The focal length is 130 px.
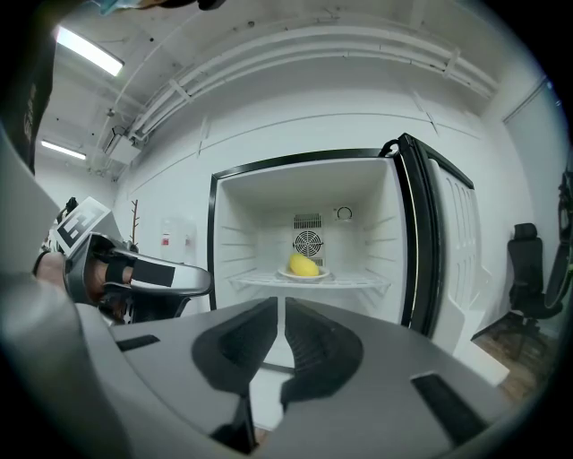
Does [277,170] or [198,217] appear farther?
[198,217]

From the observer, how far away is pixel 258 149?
104.6 centimetres

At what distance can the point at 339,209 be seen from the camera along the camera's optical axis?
40.9 centimetres

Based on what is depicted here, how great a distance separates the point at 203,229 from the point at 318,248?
41.51 inches

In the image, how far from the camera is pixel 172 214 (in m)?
1.217

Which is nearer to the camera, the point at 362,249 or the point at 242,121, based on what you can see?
the point at 362,249

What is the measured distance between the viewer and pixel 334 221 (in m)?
0.411

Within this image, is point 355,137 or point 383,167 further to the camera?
point 355,137

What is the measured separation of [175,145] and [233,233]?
212.5 cm

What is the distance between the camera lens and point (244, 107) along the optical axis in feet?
3.866

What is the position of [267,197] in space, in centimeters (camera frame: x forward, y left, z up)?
(38.7, 4.7, 9.3)

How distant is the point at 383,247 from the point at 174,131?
277.5 cm

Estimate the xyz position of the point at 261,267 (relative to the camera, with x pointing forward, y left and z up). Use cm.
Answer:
(45.7, 7.4, -13.2)

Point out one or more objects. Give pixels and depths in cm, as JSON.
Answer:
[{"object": "plate", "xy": [307, 277], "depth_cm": 26.4}, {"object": "fan grille", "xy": [307, 242], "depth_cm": 41.9}, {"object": "shelf", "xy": [358, 281], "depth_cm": 24.9}]

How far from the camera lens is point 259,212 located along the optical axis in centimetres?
47.5

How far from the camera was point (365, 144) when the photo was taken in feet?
2.659

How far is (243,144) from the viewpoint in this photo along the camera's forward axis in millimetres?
1100

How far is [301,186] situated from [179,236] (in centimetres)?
125.0
